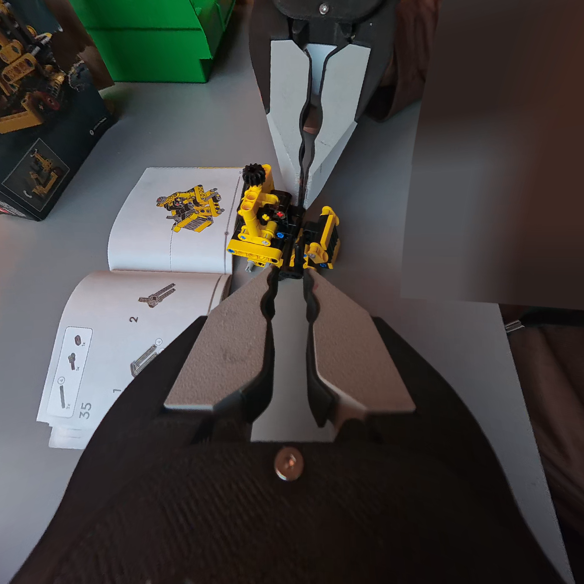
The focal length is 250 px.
> What's the depth to the open booklet at (171, 240)?
I'd estimate 0.197 metres.
> At what distance from the camera does the dark box at (41, 126) appear?
About 0.210 metres.
> distance the dark box at (41, 126) and the green box at (151, 41)
~0.151 metres
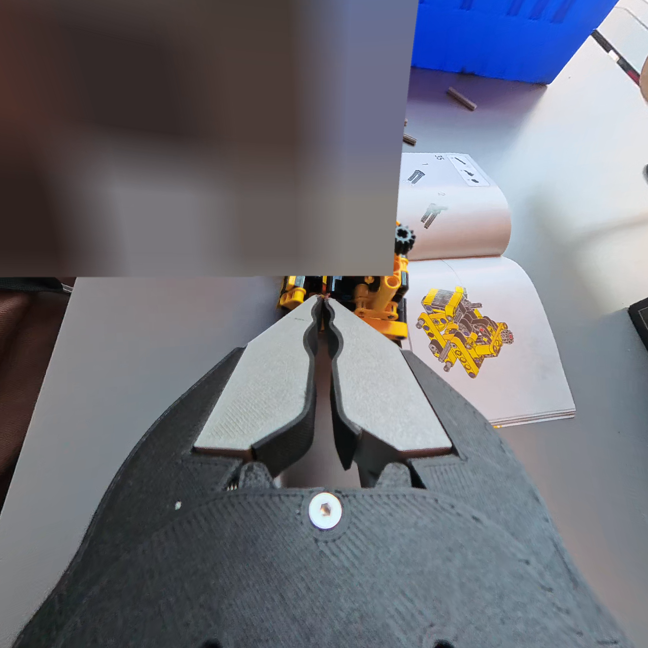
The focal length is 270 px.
> What's the depth to the model at (378, 301)?
I'd estimate 0.131 metres.
> At what distance from the camera does the blue bin at (508, 35) appear?
About 0.282 metres.
> distance the model at (378, 301) and point (594, 388)
~0.161 metres
